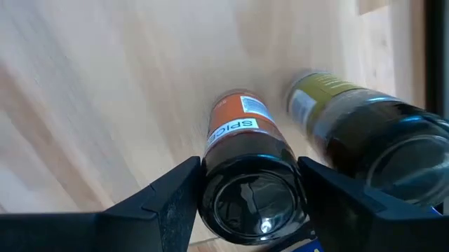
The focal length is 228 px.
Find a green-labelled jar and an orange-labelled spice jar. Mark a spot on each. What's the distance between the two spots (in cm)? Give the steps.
Green-labelled jar: pixel (365, 133), depth ≈ 8.8 cm
Orange-labelled spice jar: pixel (244, 168), depth ≈ 8.2 cm
Difference across the image ≈ 4.9 cm
Depth difference = 8.8 - 8.2 = 0.6 cm
Straight-line distance = √(difference across the image² + depth difference²) = √(4.9² + 0.6²) = 4.9 cm
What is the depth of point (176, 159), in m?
0.198
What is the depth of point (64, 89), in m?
0.218
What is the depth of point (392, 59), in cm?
21.3
